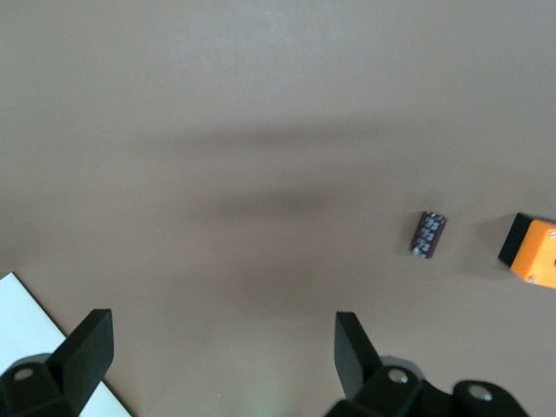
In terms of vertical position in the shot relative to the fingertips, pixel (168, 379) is further down.
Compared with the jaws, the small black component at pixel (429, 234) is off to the right.
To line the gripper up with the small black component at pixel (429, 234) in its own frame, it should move 0.262 m to the right and 0.055 m down.
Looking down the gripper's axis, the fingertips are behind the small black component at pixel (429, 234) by 0.356 m.
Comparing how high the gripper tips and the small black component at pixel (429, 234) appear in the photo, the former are lower.
